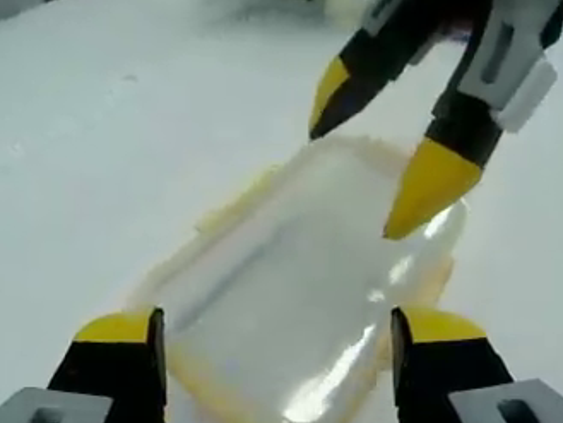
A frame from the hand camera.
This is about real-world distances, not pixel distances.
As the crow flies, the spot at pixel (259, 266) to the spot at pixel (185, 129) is 17.3 cm.
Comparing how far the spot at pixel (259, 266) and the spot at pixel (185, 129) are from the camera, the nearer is the spot at pixel (259, 266).
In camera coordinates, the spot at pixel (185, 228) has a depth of 26.2 cm.
